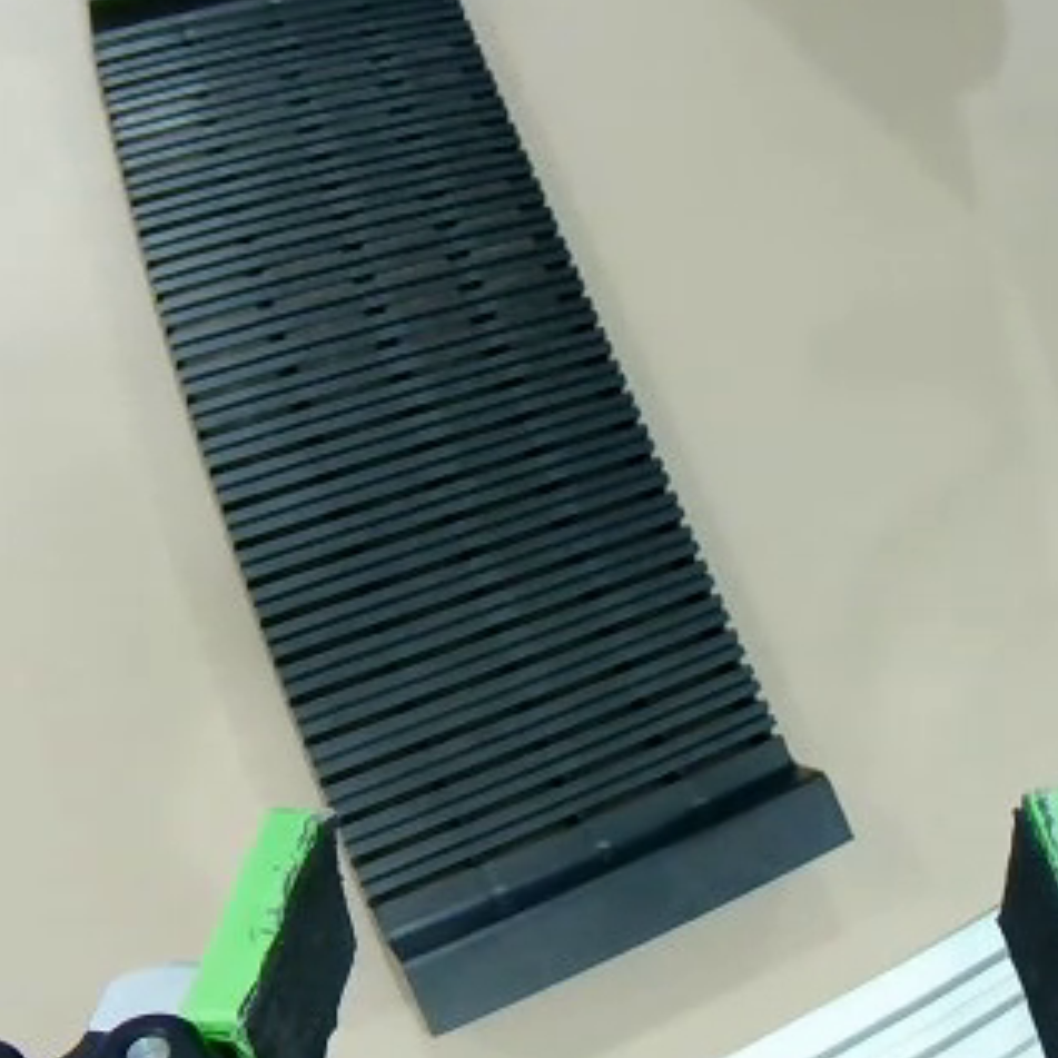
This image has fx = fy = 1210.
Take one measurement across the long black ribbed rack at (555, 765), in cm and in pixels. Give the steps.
Real size ≈ 17.5 cm
Edge pixels: (225, 512), (606, 342)
Size in pixels = √((606 - 225)² + (512 - 342)²) = 417 px
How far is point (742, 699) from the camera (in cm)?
48.3
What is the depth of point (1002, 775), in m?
0.540
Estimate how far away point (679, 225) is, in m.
0.577
